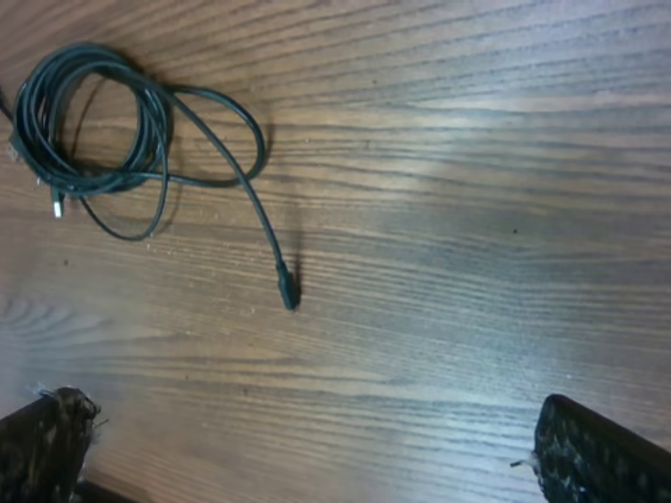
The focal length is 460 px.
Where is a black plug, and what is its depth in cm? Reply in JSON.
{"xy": [290, 288], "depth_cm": 29.3}
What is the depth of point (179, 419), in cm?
38.6
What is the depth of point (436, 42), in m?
0.219
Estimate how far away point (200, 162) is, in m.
0.301
